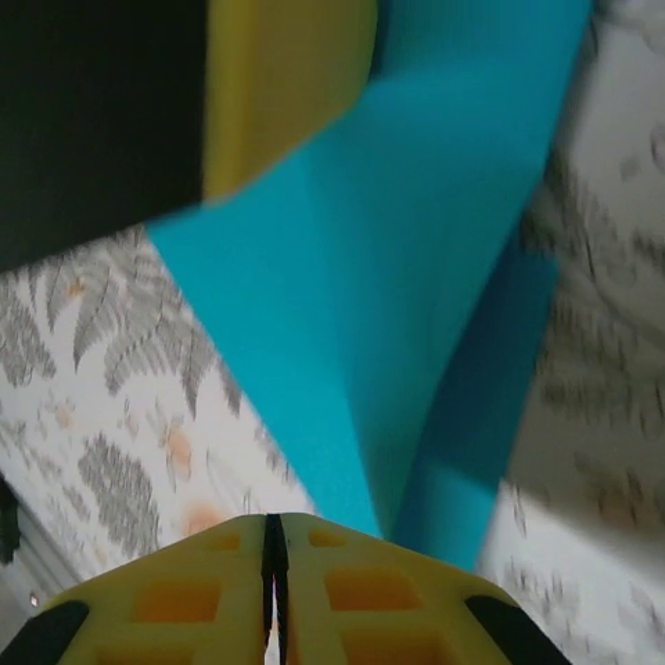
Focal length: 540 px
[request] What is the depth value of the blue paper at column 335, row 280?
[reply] Approximately 11 cm.
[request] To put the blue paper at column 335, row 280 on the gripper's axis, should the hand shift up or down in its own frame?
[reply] Up.
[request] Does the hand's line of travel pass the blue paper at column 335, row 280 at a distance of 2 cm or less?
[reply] No.
